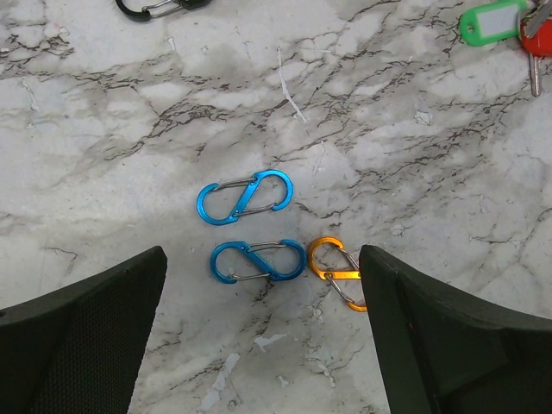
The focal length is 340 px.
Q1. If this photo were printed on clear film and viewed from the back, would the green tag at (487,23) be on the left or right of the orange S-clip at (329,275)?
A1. left

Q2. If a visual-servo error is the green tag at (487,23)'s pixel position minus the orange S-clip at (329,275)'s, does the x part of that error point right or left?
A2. right

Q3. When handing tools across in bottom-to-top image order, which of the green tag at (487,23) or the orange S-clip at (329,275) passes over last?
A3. the green tag

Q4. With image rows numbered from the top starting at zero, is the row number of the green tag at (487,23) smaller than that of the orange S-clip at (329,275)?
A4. yes

